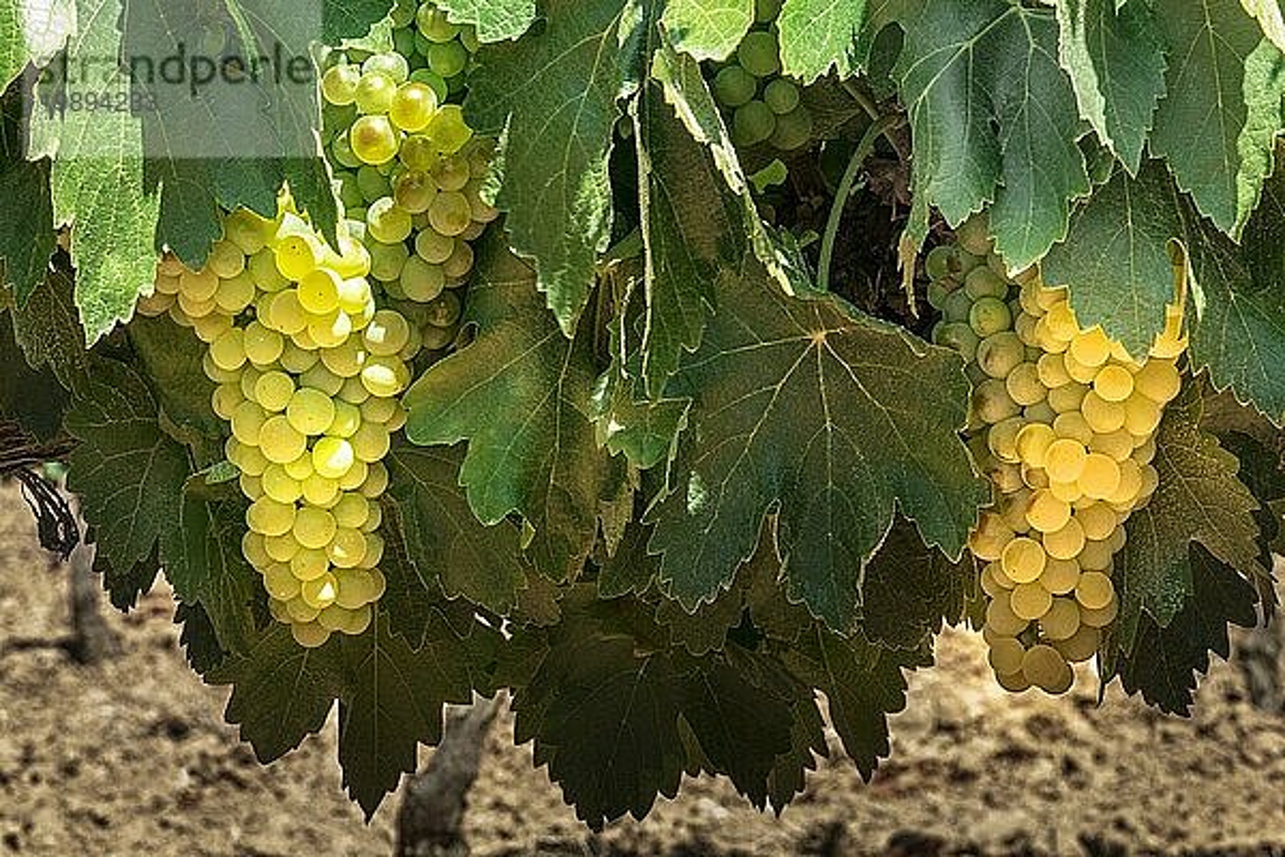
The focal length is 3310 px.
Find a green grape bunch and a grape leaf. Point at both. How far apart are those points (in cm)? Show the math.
Green grape bunch: pixel (1050, 453), depth ≈ 131.9 cm
Grape leaf: pixel (812, 448), depth ≈ 130.2 cm
Offset in the image plane ≈ 9.6 cm
Depth offset = 131.9 − 130.2 = 1.7 cm
Total distance = √(offset in the image plane² + depth offset²) = √(9.6² + 1.7²) = 9.7 cm
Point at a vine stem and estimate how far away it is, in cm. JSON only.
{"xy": [847, 193], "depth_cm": 136.3}
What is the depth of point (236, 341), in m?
1.331
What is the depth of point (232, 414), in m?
1.346
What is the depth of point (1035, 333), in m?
1.318
